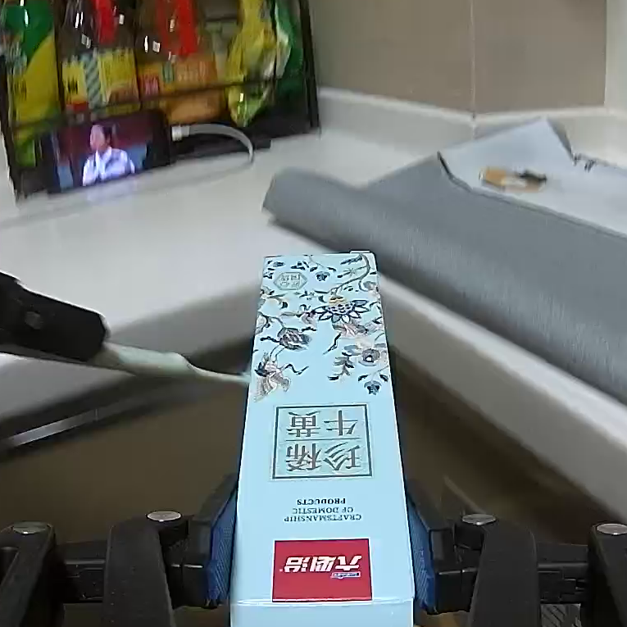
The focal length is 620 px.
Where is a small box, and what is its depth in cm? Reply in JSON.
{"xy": [321, 548], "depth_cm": 11.7}
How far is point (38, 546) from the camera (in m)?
0.081
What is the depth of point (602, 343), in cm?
26.5
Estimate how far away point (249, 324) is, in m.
0.405
